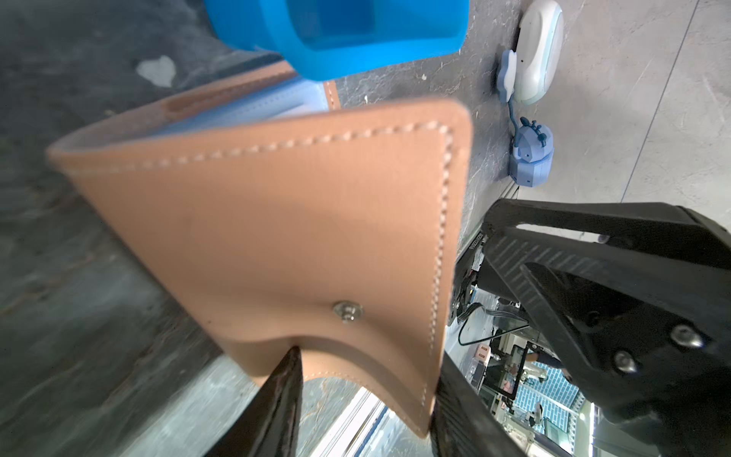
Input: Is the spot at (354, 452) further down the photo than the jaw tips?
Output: Yes.
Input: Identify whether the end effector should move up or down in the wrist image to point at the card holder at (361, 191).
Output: Up, in the camera frame.
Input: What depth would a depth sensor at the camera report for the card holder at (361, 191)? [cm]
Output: About 5.0 centimeters.
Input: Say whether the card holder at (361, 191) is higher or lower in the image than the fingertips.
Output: In the image, the card holder at (361, 191) appears higher than the fingertips.
